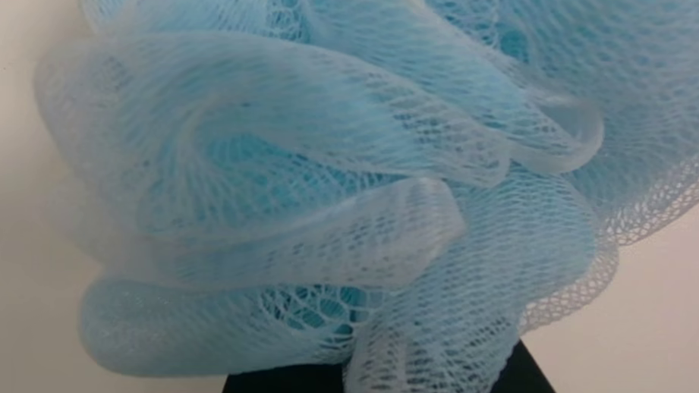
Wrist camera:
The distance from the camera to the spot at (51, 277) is 6.3 inches.
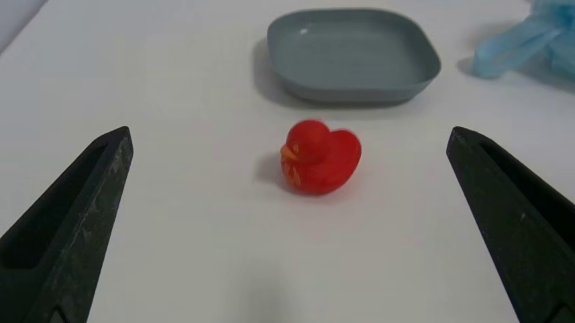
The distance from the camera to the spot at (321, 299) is 8.5 inches.
